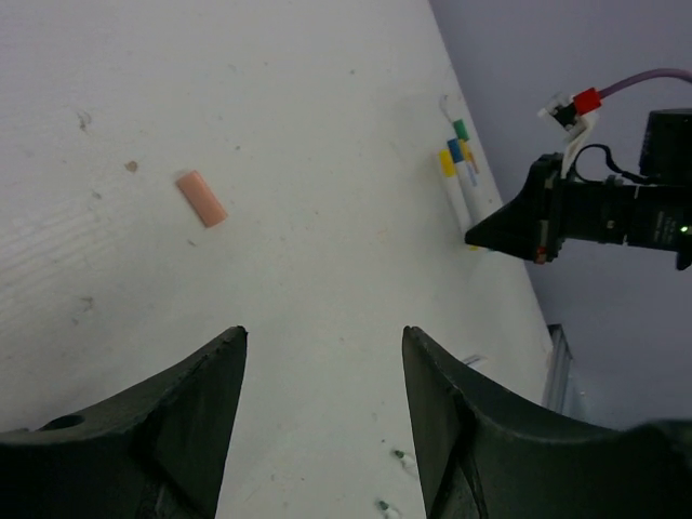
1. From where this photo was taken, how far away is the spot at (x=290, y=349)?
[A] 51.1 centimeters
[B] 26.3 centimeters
[B] 26.3 centimeters
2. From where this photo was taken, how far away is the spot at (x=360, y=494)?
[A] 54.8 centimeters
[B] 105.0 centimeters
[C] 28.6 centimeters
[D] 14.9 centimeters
[C] 28.6 centimeters
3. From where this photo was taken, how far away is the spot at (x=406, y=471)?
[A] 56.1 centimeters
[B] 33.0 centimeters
[B] 33.0 centimeters
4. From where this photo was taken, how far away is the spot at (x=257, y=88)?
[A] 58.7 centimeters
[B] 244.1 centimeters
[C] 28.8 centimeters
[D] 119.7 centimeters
[C] 28.8 centimeters
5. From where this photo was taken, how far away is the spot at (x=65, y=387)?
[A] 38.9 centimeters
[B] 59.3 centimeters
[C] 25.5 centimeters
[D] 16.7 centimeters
[D] 16.7 centimeters
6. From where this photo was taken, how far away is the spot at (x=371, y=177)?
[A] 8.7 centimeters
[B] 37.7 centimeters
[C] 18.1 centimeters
[B] 37.7 centimeters
